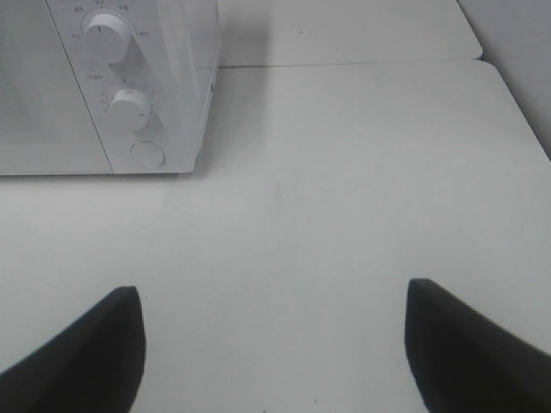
Input: How far would I have to move to get from pixel (363, 140) to pixel (211, 223) in a straight line in cm?
Output: 22.4 centimeters.
Input: Pixel (46, 65) or pixel (486, 362): which one is nearer the camera?
Output: Pixel (486, 362).
Input: is pixel (363, 140) nearer to camera compared to pixel (211, 223)
(yes/no)
Output: No.
